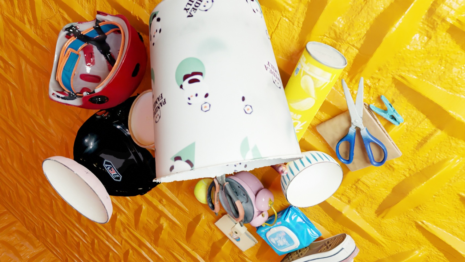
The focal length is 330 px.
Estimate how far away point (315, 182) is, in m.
0.603
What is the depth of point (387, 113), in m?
0.525
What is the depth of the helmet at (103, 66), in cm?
74.2
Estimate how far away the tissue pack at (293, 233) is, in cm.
78.1
